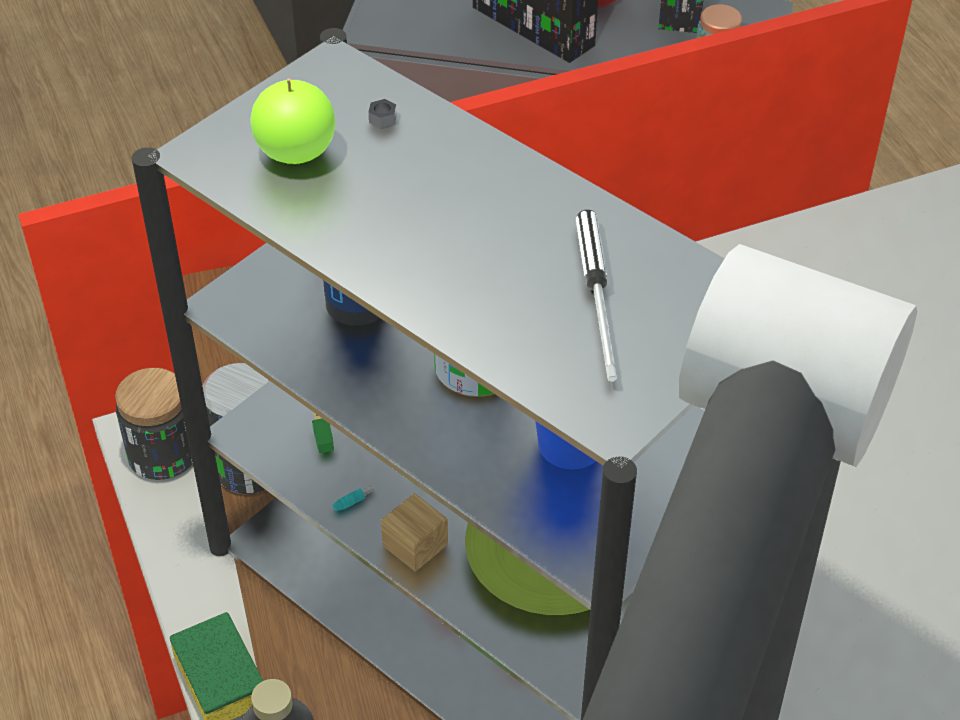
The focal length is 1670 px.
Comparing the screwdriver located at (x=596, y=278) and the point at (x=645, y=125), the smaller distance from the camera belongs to the screwdriver located at (x=596, y=278).
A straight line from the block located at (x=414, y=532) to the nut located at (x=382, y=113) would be 1.1 feet long.
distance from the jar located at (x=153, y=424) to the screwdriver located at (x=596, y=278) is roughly 2.0 feet
